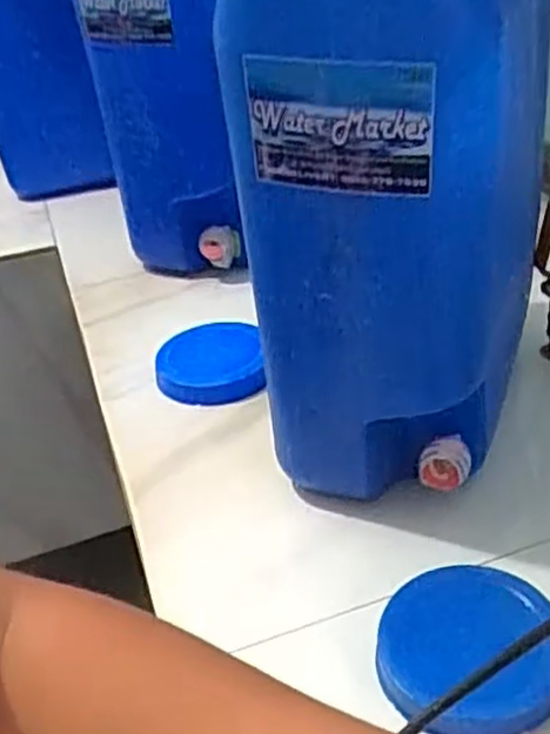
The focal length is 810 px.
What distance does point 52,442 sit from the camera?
1.146 metres

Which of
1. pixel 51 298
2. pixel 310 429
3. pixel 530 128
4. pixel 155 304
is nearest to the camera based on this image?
pixel 530 128

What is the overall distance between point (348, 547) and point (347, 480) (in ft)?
0.180

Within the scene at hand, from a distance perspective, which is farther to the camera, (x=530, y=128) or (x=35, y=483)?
(x=35, y=483)

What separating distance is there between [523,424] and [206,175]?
18.29 inches

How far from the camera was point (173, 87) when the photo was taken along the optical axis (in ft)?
2.931

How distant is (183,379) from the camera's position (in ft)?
2.567

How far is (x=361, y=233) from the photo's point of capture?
1.637 ft

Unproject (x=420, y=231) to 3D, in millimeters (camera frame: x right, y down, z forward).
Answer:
(87, -80, 487)

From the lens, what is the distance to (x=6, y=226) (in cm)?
121.7

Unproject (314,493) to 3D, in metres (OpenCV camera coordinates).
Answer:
(0.032, 0.103, 0.650)

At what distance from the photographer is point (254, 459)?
2.245ft

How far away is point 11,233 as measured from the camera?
118.9 cm

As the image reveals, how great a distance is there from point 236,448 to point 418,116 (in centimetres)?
34.5

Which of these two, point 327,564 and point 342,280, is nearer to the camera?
point 342,280

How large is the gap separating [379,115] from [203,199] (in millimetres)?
568

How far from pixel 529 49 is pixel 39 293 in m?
0.754

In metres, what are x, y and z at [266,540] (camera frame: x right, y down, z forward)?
(-0.007, 0.136, 0.630)

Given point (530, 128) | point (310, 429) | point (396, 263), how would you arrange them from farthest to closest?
1. point (310, 429)
2. point (530, 128)
3. point (396, 263)

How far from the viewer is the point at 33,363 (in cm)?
113.2

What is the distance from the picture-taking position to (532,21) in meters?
0.535

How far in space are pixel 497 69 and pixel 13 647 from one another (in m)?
0.399

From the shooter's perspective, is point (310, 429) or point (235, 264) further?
point (235, 264)
